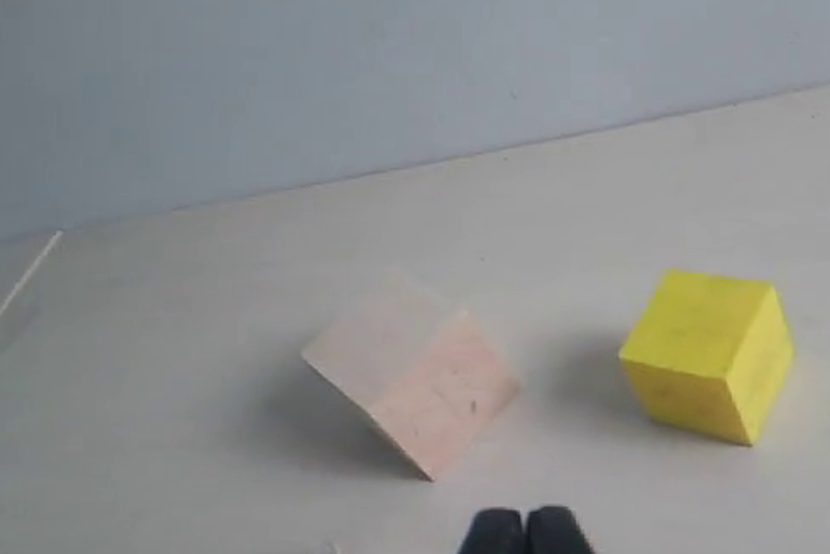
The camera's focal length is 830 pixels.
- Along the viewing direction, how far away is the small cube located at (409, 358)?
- 46.1 cm
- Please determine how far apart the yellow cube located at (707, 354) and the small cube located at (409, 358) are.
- 16.2 cm
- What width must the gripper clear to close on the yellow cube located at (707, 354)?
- 8.7 cm
